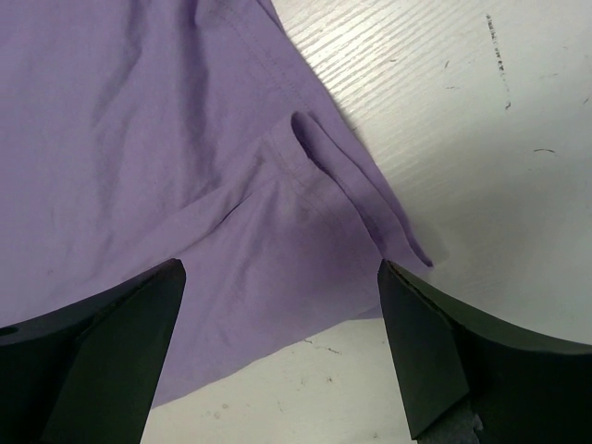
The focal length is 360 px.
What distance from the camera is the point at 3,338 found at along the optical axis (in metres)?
0.068

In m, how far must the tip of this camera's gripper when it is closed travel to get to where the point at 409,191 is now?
0.097

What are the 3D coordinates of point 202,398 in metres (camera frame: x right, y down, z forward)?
(-0.080, 0.145, 0.306)

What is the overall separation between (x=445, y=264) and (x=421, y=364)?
0.124 metres

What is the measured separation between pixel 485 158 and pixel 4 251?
38.0 cm

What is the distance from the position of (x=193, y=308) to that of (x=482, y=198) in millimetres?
206

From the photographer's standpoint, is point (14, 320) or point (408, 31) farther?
point (14, 320)

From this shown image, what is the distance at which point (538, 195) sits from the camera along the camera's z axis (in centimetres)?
18.7

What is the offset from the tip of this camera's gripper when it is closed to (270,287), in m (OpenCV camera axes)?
(-0.011, 0.023, 0.093)

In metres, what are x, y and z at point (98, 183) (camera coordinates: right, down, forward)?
(-0.143, -0.032, 0.260)

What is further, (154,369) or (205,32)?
(205,32)

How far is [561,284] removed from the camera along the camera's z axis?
0.198m

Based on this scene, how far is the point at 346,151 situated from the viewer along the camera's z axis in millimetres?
203

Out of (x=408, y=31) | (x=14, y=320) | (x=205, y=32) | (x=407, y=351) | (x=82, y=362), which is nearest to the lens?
(x=82, y=362)

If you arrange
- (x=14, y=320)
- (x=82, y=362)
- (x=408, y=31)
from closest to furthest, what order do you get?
(x=82, y=362)
(x=408, y=31)
(x=14, y=320)

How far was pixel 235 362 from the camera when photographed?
260mm

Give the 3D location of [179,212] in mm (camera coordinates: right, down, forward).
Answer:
(-77, -10, 238)

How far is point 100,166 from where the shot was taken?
255mm

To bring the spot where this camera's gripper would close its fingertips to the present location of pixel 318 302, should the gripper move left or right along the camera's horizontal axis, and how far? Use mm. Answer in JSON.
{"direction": "right", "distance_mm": 21}

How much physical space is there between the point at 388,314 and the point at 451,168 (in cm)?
9.9

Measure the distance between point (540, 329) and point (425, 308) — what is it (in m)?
0.159

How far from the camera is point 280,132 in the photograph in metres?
0.186

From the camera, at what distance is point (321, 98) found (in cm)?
19.9

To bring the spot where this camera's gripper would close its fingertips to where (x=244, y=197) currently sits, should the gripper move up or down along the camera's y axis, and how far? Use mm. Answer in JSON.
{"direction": "up", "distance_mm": 35}

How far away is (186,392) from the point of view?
0.977 feet

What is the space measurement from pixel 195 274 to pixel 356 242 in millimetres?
120

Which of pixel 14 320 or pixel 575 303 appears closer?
pixel 575 303
